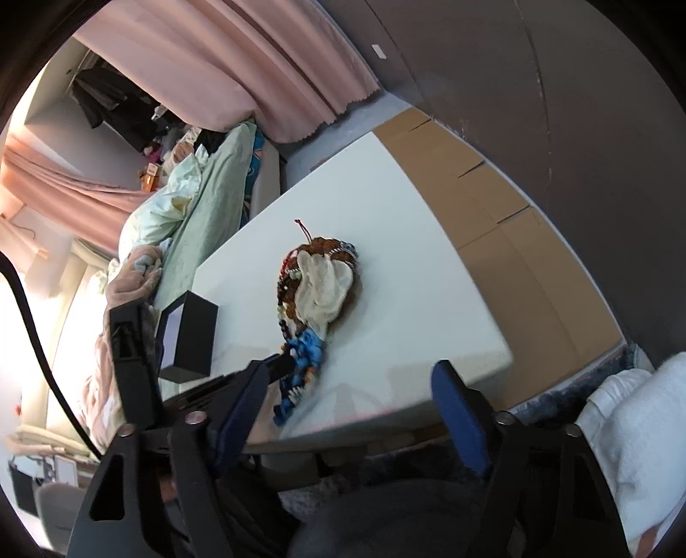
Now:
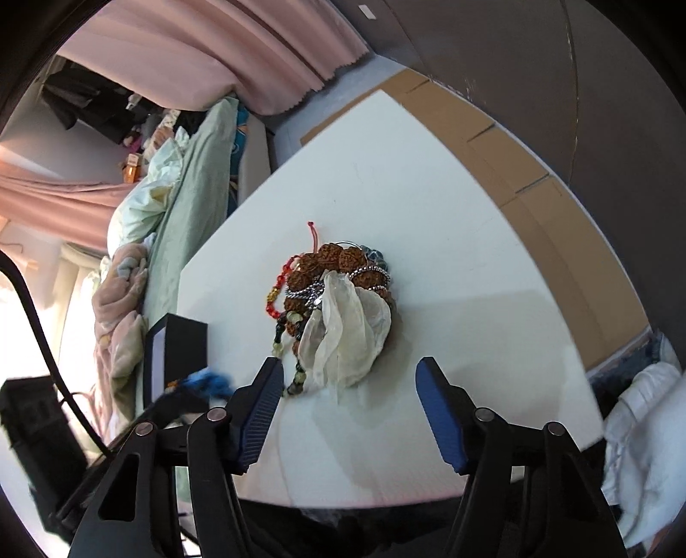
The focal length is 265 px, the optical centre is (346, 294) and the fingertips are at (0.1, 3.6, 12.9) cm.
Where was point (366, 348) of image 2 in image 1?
[334, 296]
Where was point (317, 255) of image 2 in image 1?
[309, 245]
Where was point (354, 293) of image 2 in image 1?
[330, 264]
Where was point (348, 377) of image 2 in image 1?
[324, 317]
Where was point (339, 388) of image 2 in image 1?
[318, 328]
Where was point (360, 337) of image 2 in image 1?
[331, 289]
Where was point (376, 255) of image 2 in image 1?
[350, 247]
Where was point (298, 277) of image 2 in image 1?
[294, 260]
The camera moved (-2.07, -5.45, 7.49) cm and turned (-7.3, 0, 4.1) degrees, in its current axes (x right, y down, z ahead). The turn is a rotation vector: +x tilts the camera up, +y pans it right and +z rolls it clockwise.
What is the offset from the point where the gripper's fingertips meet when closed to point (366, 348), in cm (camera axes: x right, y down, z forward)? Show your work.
Same point in image 1: (334, 296)
Lens distortion: small
Corrected for the turn = (334, 296) rotated by (7.3, 0, -4.1) degrees = (333, 263)
Disparity in y = 263 - 348 = -85 px
Pixels from centre = 263 - 294 = -31 px
Depth = (focal length * move down - pixels from centre * move ahead) / disparity = (265 * (-5.45) - (-31) * 7.49) / (-85) = (-1444.25 - (-232.19)) / (-85) = -1212.06 / (-85) = 14.3 cm
Right of the camera = (x - centre x) * depth / focal length = (366 - 346) * 14.3 / 265 = 1.1 cm
Down from the camera = (y - centre y) * depth / focal length = (348 - 294) * 14.3 / 265 = 2.9 cm
Offset = (right, down, depth) - fingertips = (1.1, 2.9, 14.3) - (0.1, 3.6, 12.9) = (1.0, -0.7, 1.4) cm
Would the fingertips close on that exact spot? maybe
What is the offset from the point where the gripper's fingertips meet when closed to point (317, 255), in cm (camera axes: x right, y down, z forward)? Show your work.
Same point in image 1: (309, 245)
Lens distortion: small
Corrected for the turn = (309, 245) rotated by (7.3, 0, -4.1) degrees = (303, 212)
Disparity in y = 212 - 255 = -43 px
Pixels from centre = 212 - 294 = -82 px
Depth = (focal length * move down - pixels from centre * move ahead) / disparity = (265 * (-5.45) - (-82) * 7.49) / (-43) = (-1444.25 - (-614.18)) / (-43) = -830.07 / (-43) = 19.3 cm
Right of the camera = (x - centre x) * depth / focal length = (317 - 346) * 19.3 / 265 = -2.1 cm
Down from the camera = (y - centre y) * depth / focal length = (255 - 294) * 19.3 / 265 = -2.8 cm
Offset = (right, down, depth) - fingertips = (-2.1, -2.8, 19.3) - (0.1, 3.6, 12.9) = (-2.2, -6.4, 6.4) cm
Would the fingertips close on that exact spot? no
